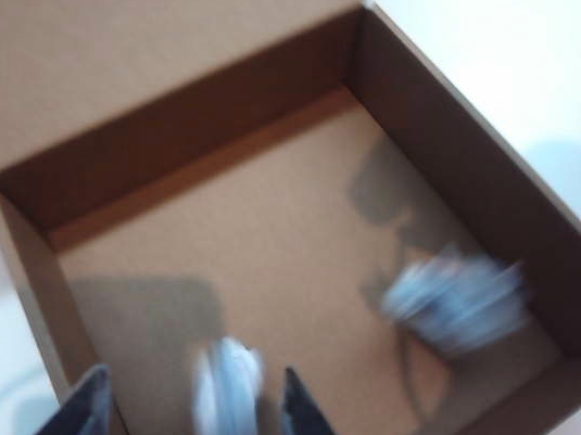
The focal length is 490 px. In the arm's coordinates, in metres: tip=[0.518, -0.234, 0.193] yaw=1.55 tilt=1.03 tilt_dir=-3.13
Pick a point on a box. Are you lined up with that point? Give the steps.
Box: at (215, 145)
Going straight down, the gripper lands at: (231, 433)
Gap right in the image ~ -0.015 m
Gap up in the image ~ 0.149 m
Image right, in the arm's axes = (cos(yaw), sin(yaw)) = (cos(1.55), sin(1.55)) = (0.021, 1.000)
Image up, in the arm's axes = (-sin(yaw), cos(yaw)) = (-1.000, 0.021)
Move = gap right * image right + gap up * image up = -0.015 * (0.021, 1.000) + 0.149 * (-1.000, 0.021) = (-0.149, -0.012) m
Goal = tip + move = (0.518, -0.234) + (-0.149, -0.012) = (0.369, -0.246) m
Distance to move = sqrt((-0.149)**2 + (-0.012)**2) = 0.149 m
Lined up (within 0.02 m)? 0.149 >= 0.02, so no
